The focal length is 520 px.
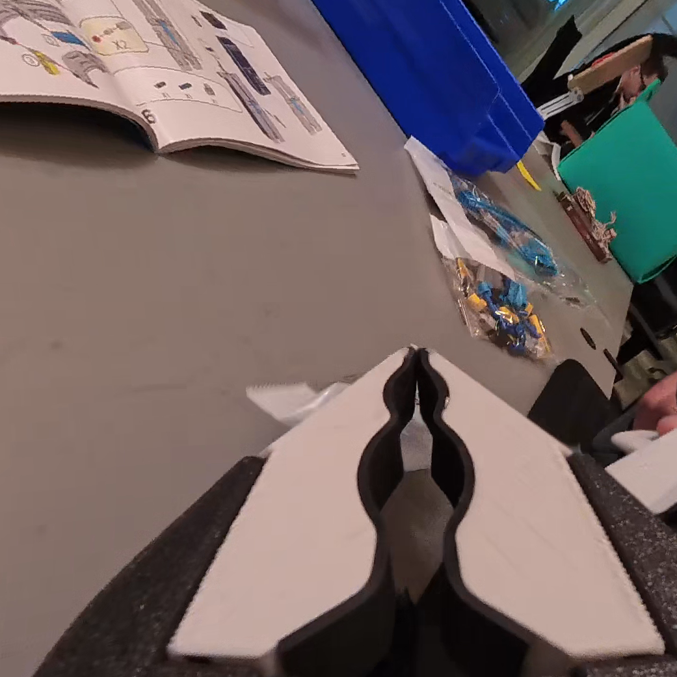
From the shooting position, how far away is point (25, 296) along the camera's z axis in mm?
186

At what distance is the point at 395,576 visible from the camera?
206mm

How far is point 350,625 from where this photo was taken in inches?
2.54

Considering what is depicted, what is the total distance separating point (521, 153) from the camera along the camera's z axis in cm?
69.8

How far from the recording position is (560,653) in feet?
0.18

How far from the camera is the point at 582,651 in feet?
0.18

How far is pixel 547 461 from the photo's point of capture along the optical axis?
0.09 metres

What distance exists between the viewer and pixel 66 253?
20.5 centimetres

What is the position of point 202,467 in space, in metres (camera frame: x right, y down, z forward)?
(-0.044, 0.046, 0.185)

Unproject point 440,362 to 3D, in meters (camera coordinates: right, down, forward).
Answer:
(0.025, 0.007, 0.121)

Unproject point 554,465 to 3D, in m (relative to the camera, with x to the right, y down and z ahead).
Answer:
(0.038, 0.023, 0.085)

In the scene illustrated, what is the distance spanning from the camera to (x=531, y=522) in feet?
0.24
